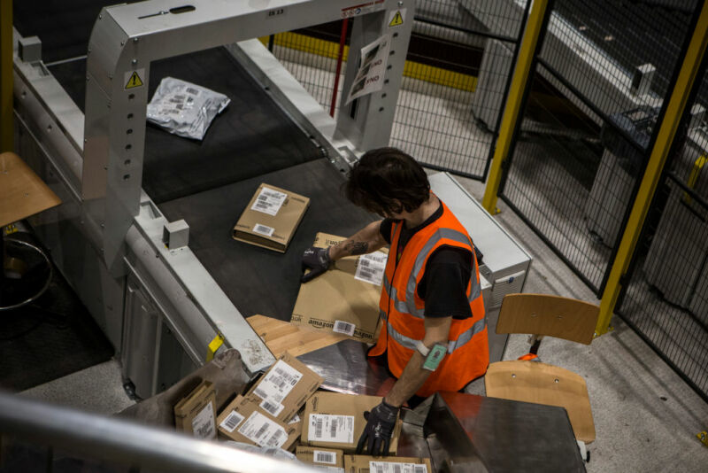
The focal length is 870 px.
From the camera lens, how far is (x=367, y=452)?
330 centimetres

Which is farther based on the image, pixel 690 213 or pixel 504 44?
pixel 504 44

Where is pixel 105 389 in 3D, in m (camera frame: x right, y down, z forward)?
(-1.35, 0.83, 4.77)

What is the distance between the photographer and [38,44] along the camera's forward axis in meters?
5.02

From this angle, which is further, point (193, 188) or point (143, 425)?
point (193, 188)

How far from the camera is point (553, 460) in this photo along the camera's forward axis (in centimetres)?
310

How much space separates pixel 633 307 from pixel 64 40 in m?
3.94

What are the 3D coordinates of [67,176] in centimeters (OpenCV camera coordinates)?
(-155, -32, 474)

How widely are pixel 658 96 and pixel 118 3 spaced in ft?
11.3

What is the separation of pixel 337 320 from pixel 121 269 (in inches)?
47.4

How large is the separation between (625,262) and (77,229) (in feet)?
10.5

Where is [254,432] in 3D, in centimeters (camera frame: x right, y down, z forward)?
(-38, 75, 333)

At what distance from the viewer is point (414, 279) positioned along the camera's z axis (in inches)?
129

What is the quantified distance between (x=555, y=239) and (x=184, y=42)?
3.27 m

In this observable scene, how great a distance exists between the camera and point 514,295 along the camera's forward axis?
3.89 m

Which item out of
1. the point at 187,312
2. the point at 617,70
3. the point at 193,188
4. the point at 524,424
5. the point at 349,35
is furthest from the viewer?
the point at 349,35

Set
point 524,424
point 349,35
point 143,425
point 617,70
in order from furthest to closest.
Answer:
point 349,35 → point 617,70 → point 524,424 → point 143,425

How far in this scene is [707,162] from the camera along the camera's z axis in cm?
492

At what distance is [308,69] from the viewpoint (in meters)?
7.05

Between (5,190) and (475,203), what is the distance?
97.3 inches

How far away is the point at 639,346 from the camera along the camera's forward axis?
548 cm

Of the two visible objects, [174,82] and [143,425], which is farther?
[174,82]

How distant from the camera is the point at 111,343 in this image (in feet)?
16.4
